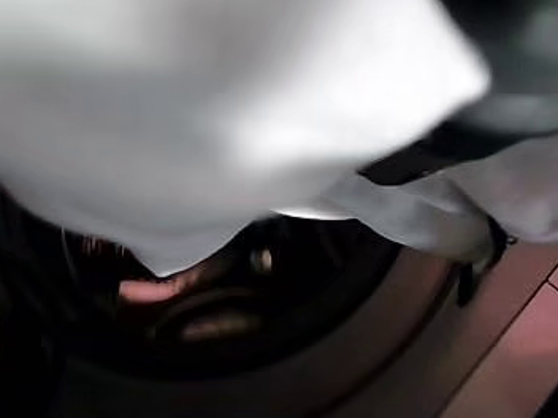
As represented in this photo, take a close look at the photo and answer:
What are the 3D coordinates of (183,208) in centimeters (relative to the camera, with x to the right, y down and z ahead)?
(-1.6, 0.0, 8.3)

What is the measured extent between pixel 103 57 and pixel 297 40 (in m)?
0.032

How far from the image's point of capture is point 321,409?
306 millimetres

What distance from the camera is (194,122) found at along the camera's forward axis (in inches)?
2.98

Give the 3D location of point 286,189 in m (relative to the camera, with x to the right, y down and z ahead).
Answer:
(0.001, -0.003, 0.083)

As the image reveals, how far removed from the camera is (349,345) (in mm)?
321

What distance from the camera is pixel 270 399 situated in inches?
12.46

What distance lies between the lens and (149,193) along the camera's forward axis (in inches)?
3.19

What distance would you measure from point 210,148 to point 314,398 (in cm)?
26.7

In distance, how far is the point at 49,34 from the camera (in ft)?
0.262

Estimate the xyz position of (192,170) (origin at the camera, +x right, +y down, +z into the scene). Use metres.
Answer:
(-0.014, -0.006, 0.080)

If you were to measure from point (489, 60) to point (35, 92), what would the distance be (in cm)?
7.3

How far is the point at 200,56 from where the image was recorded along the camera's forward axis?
8.0 centimetres

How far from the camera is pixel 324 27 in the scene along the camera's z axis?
7.7cm

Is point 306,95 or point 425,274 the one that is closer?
point 306,95

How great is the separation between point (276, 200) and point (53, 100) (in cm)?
4.2

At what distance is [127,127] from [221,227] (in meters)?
0.023

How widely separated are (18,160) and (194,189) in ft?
0.110

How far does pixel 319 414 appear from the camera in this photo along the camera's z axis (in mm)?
305

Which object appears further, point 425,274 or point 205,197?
point 425,274
